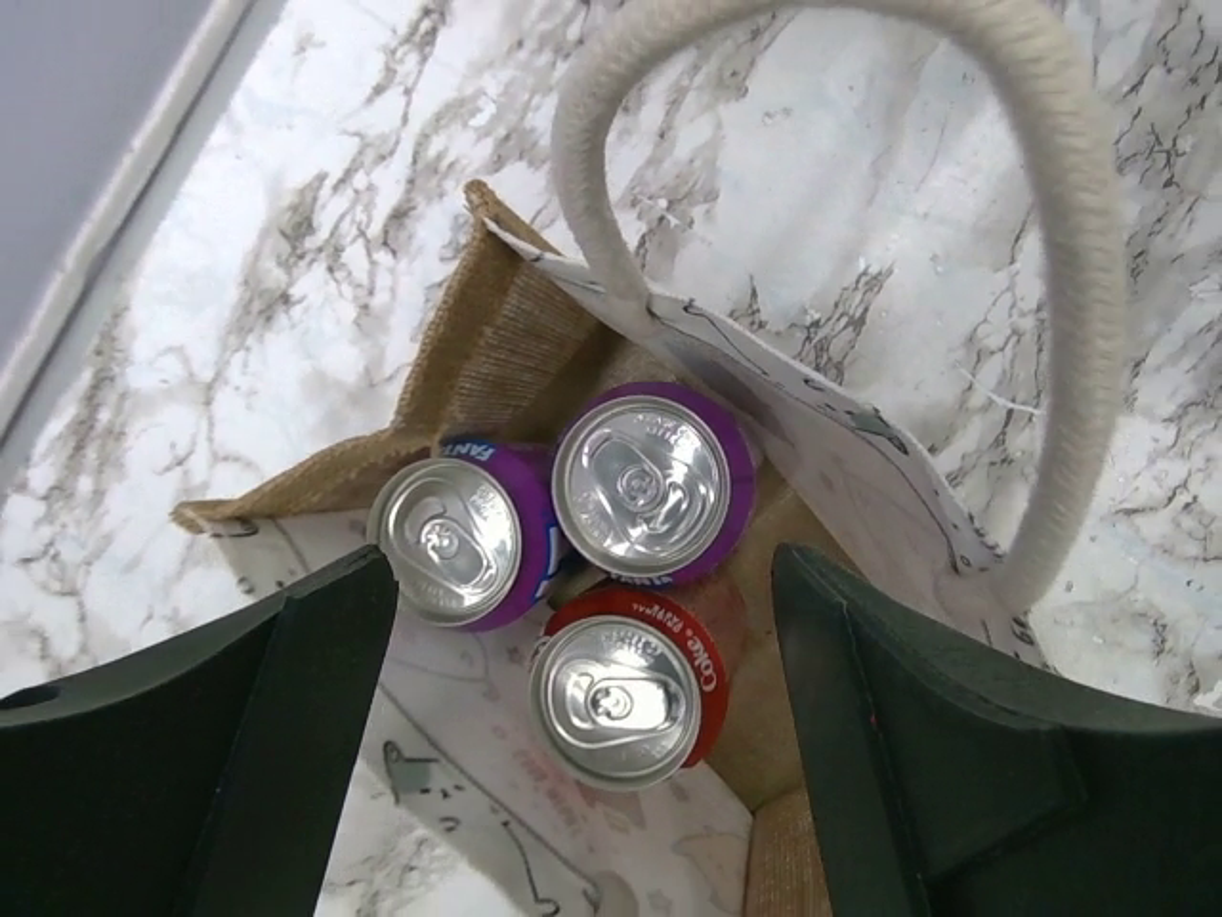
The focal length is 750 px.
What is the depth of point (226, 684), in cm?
8.7
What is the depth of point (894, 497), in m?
0.21
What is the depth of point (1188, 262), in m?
0.29
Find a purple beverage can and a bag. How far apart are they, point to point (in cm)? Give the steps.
Purple beverage can: pixel (655, 469), depth ~ 22.2 cm
Bag: pixel (537, 333), depth ~ 25.7 cm
Gap across the image ~ 6.1 cm
Depth gap = 25.7 - 22.2 = 3.5 cm
Distance = sqrt(gap across the image**2 + depth gap**2) = sqrt(6.1**2 + 3.5**2) = 7.0 cm
